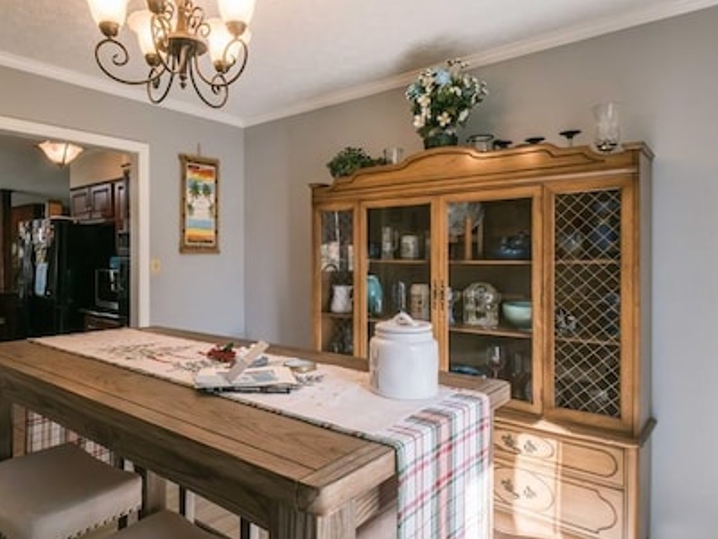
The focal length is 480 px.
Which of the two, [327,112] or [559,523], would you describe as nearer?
[559,523]

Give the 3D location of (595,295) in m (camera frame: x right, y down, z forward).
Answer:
(0.93, 0.10, 2.16)

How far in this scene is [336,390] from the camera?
4.02 ft

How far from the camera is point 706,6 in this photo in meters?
2.16

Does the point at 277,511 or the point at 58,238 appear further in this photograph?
the point at 58,238

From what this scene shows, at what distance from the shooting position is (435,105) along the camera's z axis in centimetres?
242

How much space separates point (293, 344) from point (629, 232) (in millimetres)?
2142

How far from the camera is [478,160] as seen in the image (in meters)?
2.30

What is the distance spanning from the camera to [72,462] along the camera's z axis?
1417mm

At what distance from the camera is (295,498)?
2.43ft

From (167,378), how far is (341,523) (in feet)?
2.29

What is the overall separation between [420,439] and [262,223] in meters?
2.80

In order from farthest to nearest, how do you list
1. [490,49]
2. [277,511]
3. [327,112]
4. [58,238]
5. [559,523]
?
1. [58,238]
2. [327,112]
3. [490,49]
4. [559,523]
5. [277,511]

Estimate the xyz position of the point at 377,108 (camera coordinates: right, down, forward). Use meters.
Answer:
(0.09, -0.98, 3.00)

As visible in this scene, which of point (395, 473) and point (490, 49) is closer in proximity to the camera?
point (395, 473)

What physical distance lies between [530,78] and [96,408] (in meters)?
2.42

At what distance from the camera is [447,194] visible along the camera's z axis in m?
2.39

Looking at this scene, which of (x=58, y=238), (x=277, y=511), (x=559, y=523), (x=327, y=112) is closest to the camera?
(x=277, y=511)

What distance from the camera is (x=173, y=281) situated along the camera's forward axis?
3154mm

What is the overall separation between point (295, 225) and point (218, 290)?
2.47 ft

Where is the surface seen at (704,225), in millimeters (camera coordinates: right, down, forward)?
(1347, -178, 2177)

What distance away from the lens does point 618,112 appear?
87.6 inches

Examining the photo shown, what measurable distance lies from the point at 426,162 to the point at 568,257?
2.49 feet
